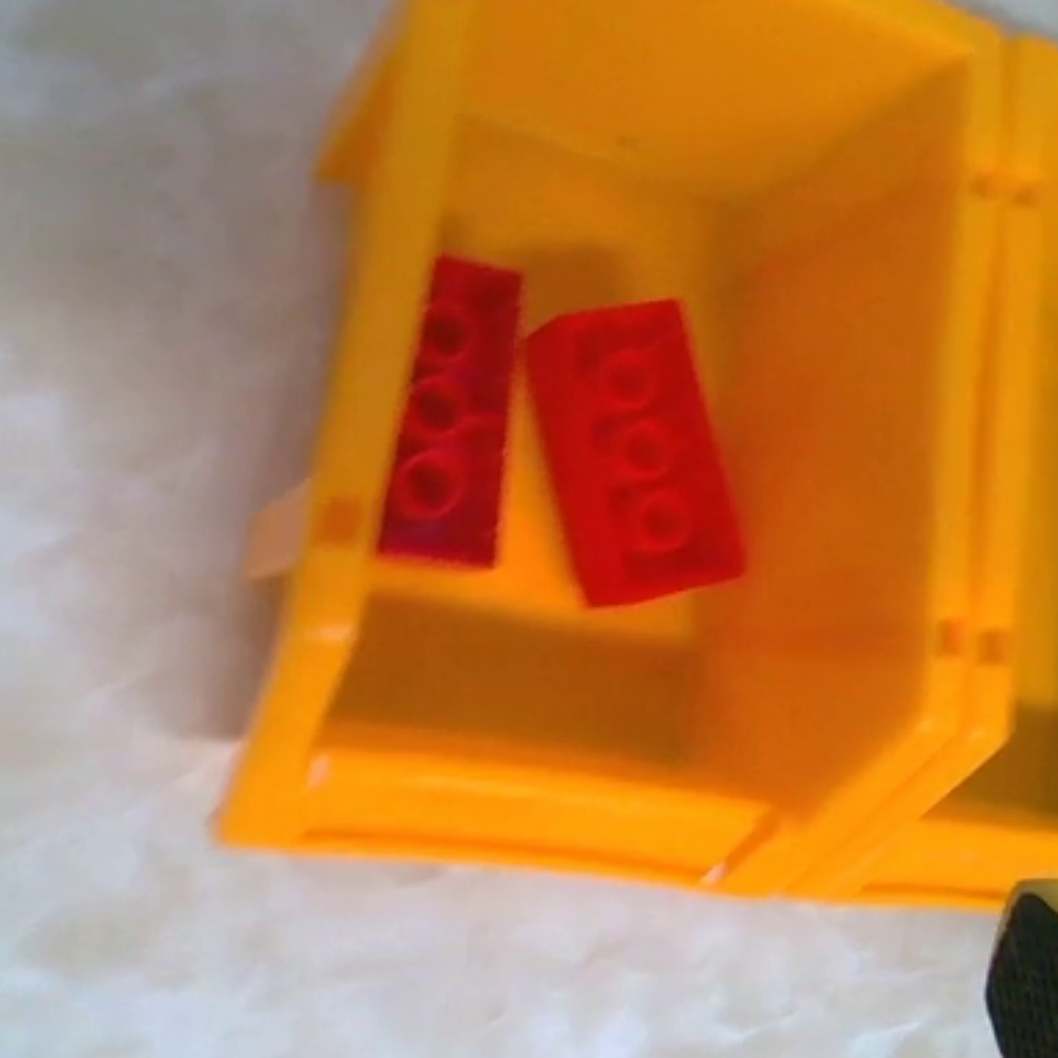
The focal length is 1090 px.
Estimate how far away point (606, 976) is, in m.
0.251
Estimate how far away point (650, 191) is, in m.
0.272
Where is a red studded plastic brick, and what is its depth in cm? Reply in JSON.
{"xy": [639, 479], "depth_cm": 24.2}
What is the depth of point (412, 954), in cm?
23.6
